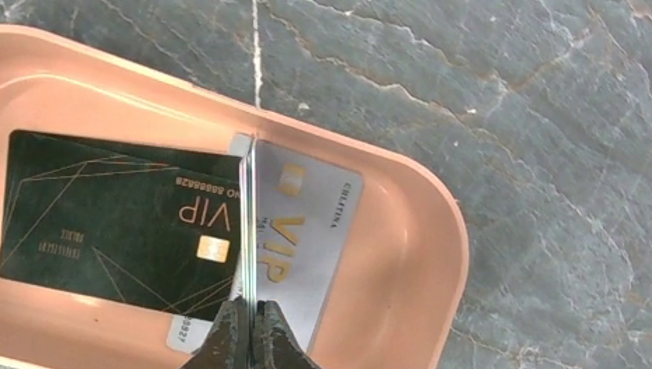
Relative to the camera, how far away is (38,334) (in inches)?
7.91

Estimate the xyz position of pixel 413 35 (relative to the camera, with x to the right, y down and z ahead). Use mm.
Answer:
(33, -58, 249)

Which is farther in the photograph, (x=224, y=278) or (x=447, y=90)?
(x=447, y=90)

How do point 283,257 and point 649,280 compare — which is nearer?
point 283,257

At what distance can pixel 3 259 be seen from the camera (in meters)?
0.205

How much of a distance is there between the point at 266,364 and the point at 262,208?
12.9 cm

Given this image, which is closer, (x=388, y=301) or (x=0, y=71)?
(x=0, y=71)

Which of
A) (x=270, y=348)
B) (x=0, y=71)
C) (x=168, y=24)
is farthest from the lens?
(x=168, y=24)

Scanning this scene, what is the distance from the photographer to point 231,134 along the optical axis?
0.740 feet

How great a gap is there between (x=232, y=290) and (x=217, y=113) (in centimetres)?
6.5

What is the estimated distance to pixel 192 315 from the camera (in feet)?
0.723

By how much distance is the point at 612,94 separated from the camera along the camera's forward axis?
10.68 inches

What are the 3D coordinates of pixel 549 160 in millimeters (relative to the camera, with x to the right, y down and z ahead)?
(92, -9, 265)

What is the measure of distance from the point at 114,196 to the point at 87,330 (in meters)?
0.051

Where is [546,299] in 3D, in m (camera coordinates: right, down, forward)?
(0.094, 0.050, 0.268)

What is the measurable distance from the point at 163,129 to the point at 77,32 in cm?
4.6

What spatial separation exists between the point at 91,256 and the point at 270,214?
68 mm

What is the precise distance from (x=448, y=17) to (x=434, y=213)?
0.083 meters

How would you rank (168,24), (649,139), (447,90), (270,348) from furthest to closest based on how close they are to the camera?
(649,139) → (447,90) → (168,24) → (270,348)

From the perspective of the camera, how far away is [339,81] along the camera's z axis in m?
0.242

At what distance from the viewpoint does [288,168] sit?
0.748 ft

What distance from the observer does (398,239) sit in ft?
0.794

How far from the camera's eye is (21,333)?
0.196 metres
